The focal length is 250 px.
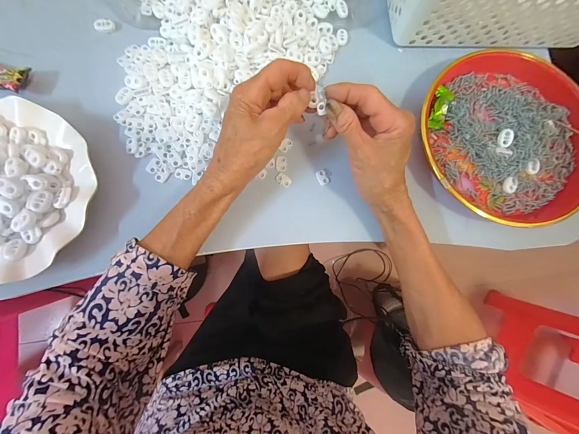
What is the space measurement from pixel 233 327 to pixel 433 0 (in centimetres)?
51.8

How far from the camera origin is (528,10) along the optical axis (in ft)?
0.949

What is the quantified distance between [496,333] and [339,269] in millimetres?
693

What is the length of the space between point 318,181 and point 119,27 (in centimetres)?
30.6

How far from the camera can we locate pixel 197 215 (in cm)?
22.6

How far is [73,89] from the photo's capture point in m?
0.284

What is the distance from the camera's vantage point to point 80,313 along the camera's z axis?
21.1cm

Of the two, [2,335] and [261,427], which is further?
[2,335]

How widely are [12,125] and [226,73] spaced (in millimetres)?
228

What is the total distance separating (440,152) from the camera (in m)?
0.314

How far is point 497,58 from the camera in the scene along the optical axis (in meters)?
0.320

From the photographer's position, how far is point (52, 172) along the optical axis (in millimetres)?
251

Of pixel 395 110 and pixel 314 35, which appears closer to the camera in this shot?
pixel 395 110

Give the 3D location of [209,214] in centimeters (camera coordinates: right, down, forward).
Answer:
(-7.6, -0.2, 23.4)

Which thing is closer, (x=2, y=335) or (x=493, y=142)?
(x=493, y=142)

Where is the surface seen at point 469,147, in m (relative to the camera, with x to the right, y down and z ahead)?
(0.227, -0.087, 0.313)

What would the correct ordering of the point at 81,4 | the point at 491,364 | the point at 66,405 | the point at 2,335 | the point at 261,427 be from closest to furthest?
1. the point at 66,405
2. the point at 491,364
3. the point at 261,427
4. the point at 81,4
5. the point at 2,335

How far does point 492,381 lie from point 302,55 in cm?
40.9

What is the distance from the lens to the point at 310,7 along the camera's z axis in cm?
32.3

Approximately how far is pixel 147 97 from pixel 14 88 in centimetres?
13.0

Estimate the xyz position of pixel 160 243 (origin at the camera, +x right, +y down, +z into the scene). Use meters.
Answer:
(-0.117, 0.024, 0.227)

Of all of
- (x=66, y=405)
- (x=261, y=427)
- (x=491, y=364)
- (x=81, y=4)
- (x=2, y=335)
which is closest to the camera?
(x=66, y=405)

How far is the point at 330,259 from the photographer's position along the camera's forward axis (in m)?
1.011
